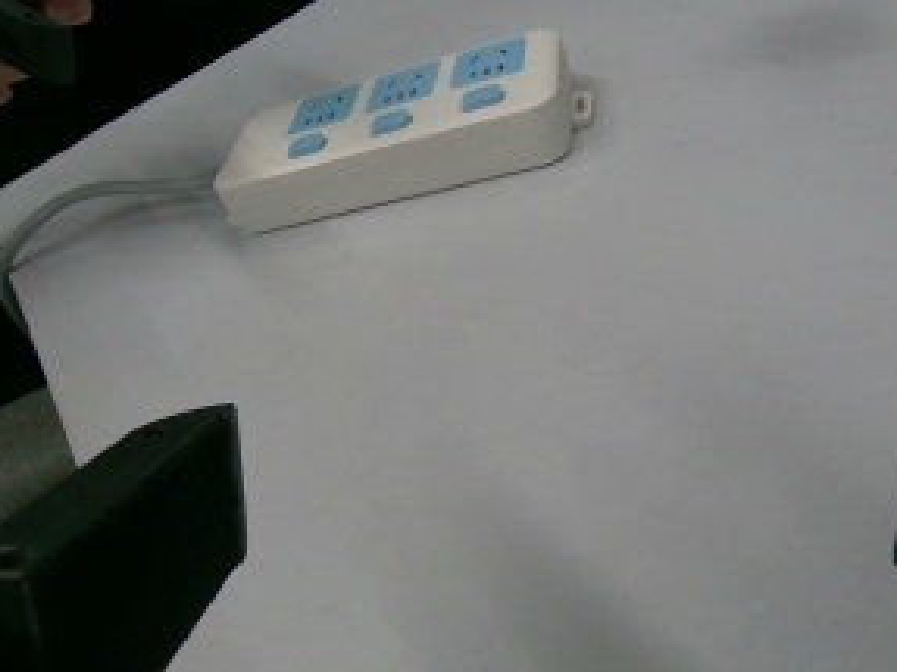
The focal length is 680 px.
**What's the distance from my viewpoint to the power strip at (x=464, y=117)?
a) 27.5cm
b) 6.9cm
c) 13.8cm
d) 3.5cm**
a

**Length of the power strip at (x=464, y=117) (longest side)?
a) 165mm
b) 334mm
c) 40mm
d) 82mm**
a

